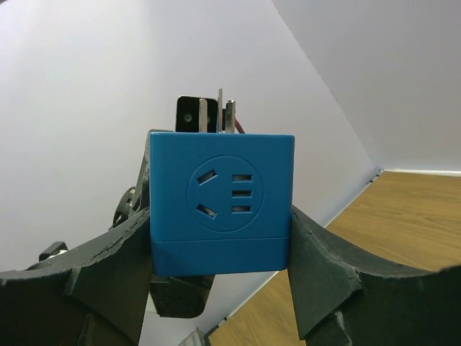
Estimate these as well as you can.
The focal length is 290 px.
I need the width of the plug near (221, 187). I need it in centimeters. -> The plug near (221, 187): about 5.9 cm.
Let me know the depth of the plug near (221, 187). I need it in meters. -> I'd estimate 0.116 m.
